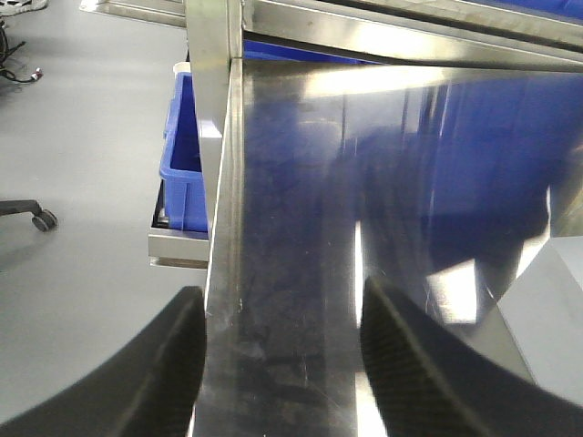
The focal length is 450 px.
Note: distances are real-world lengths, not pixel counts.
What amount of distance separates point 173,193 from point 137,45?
1.479 metres

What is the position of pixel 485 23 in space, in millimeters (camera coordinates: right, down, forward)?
(262, -228, 584)

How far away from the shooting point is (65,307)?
115.3 cm

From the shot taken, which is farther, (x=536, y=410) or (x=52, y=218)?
(x=52, y=218)

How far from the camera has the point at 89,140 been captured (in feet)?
5.220

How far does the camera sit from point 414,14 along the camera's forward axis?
1.874 ft

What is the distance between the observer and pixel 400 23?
1.821 feet

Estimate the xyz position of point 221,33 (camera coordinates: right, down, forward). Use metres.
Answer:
(-0.070, -0.197, 0.534)

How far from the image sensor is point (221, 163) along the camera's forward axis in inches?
16.79

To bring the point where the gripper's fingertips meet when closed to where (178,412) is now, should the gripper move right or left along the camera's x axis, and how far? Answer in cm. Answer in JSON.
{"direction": "left", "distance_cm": 2.1}

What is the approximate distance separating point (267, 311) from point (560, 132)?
1.275 feet

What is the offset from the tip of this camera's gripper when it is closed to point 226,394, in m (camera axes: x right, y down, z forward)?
(-0.032, 0.083, 0.142)

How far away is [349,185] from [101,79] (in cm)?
170.1

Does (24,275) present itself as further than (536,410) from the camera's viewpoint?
Yes

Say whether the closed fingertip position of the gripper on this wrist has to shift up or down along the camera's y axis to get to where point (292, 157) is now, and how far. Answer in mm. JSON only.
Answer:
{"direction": "up", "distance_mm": 71}

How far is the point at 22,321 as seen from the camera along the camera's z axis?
3.669 feet

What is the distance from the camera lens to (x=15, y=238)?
4.215 ft

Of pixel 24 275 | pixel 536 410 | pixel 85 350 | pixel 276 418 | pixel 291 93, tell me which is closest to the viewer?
pixel 536 410

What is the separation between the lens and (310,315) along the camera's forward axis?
0.309 m

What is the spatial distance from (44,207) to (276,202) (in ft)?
3.981

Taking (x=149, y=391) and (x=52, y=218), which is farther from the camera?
(x=52, y=218)

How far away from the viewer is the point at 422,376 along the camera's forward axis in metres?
0.082

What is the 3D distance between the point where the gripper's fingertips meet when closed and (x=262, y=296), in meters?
0.202

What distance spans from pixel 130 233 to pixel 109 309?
0.818ft

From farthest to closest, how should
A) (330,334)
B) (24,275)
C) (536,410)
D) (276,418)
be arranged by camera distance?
(24,275) > (330,334) > (276,418) > (536,410)

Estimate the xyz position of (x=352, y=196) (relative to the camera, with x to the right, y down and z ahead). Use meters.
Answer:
(0.063, -0.003, 0.403)

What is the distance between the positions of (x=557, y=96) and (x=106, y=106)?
1570 millimetres
